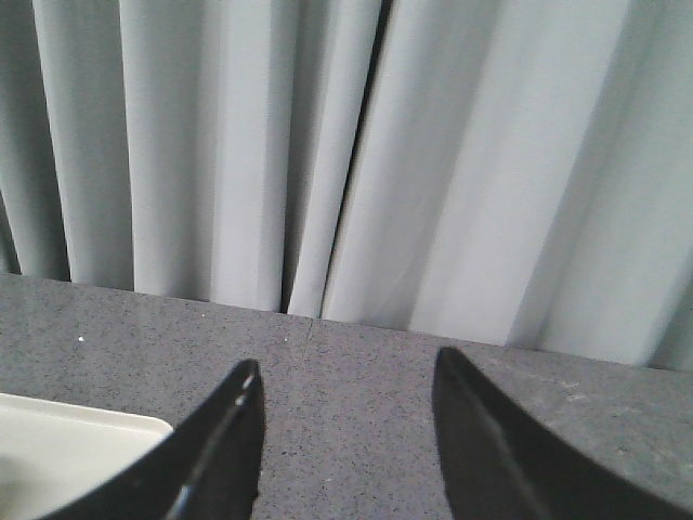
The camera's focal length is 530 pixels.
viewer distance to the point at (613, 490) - 63 millimeters
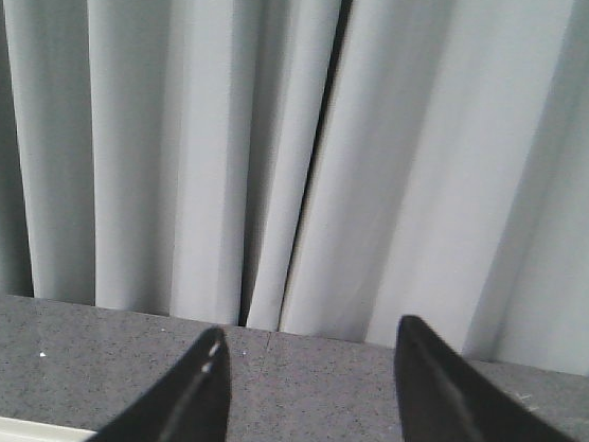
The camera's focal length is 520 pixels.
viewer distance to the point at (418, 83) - 574 millimeters
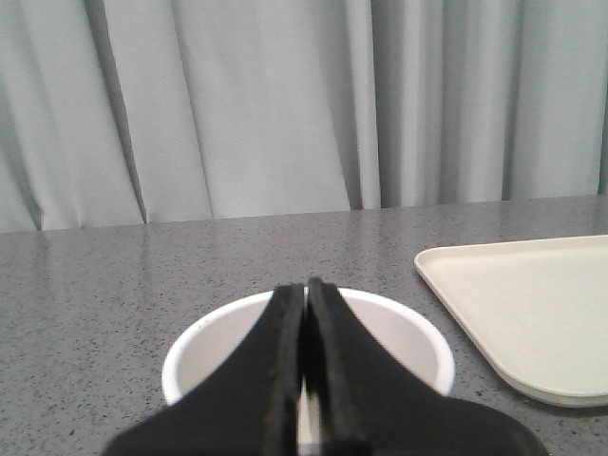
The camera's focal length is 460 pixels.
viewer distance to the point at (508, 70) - 634 millimeters
